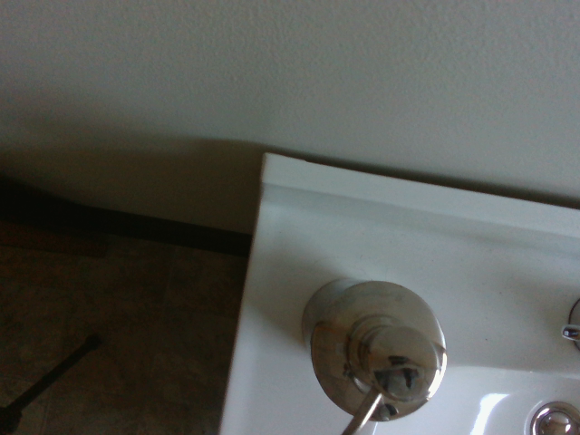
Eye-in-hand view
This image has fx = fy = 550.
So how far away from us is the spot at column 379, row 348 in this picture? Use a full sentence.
The camera is separated from the spot at column 379, row 348 by 210 mm.

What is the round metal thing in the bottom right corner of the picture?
A sink drain

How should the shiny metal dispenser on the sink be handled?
Keep it upright and hold it steady, since its polished surface could be slippery.

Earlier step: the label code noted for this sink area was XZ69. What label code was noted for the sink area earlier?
XZ69

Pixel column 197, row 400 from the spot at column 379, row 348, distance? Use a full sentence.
Pixel column 197, row 400 and the spot at column 379, row 348 sit about 1111 mm from each other.

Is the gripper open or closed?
That can't be told, because no gripper fingers are clearly visible in the photo.

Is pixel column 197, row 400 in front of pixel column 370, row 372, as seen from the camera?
no

